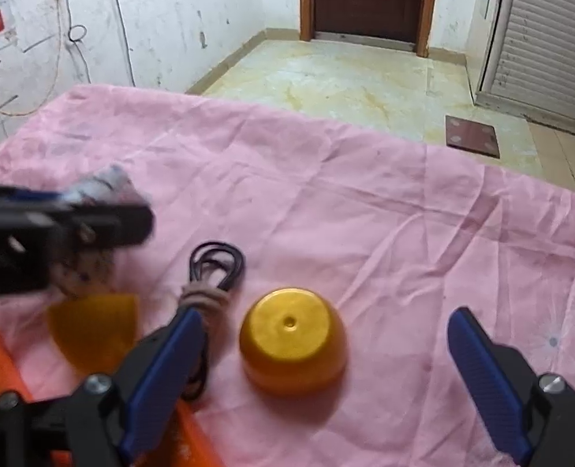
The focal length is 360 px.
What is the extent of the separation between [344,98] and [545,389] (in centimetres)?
180.8

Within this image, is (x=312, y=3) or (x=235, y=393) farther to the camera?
(x=312, y=3)

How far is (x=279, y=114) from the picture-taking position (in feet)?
0.738

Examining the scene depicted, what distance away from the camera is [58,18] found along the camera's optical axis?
2.730 feet

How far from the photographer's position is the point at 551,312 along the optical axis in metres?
0.128

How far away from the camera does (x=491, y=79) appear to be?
1.509 metres

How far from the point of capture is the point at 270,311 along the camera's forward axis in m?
0.123

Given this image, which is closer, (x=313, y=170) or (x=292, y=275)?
(x=292, y=275)

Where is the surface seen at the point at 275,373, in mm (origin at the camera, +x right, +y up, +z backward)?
(-5, -47, -114)

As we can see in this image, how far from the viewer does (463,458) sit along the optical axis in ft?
0.321

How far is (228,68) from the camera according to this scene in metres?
2.034

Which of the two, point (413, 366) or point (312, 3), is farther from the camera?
point (312, 3)

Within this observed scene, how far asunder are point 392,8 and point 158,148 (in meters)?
2.405

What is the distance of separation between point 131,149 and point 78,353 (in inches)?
6.23

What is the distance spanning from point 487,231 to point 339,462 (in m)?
0.127

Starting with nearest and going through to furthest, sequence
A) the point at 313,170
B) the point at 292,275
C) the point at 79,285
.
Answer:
1. the point at 79,285
2. the point at 292,275
3. the point at 313,170

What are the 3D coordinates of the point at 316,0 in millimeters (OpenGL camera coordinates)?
(160, 1614, -2087)

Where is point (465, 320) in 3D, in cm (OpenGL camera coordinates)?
(5.4, -2.7, -9.7)

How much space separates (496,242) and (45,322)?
9.03 inches

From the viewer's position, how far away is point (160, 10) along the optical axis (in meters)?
1.304

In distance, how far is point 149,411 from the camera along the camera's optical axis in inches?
2.80

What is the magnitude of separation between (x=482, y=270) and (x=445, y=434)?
78 mm

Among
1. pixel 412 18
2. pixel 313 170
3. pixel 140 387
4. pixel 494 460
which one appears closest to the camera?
pixel 140 387
